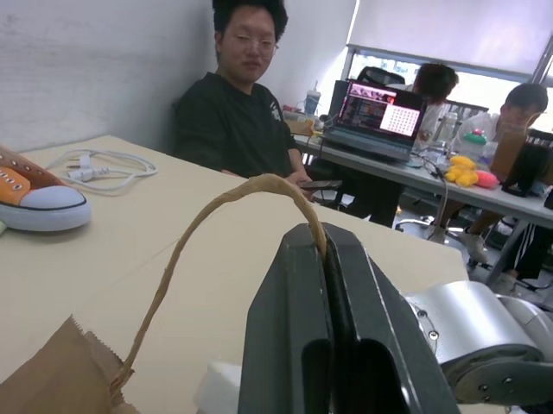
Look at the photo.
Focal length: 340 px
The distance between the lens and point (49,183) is 44 cm.
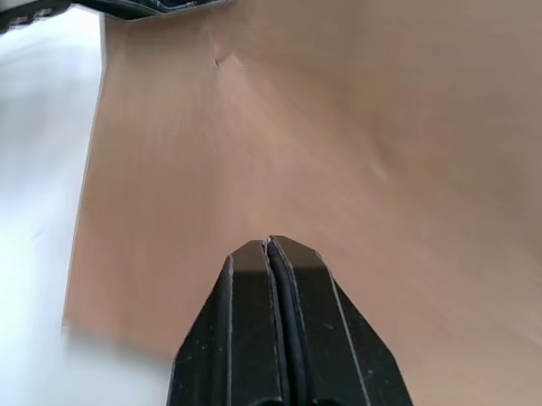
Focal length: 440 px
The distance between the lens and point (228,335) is 6 cm.
